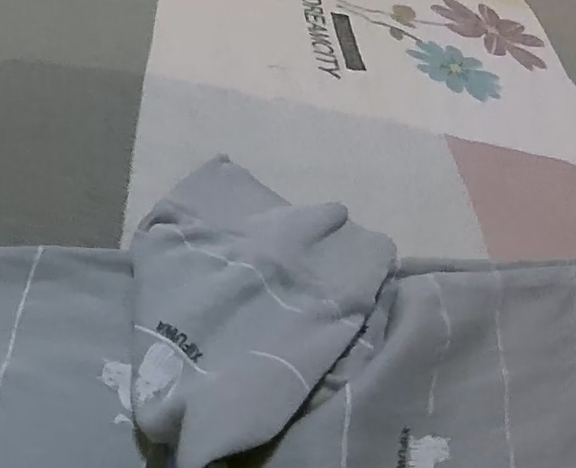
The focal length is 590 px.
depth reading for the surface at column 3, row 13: 0.312 metres
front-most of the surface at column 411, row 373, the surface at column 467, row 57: The surface at column 411, row 373
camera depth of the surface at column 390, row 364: 0.202 metres
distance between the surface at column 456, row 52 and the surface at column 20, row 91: 0.305 metres
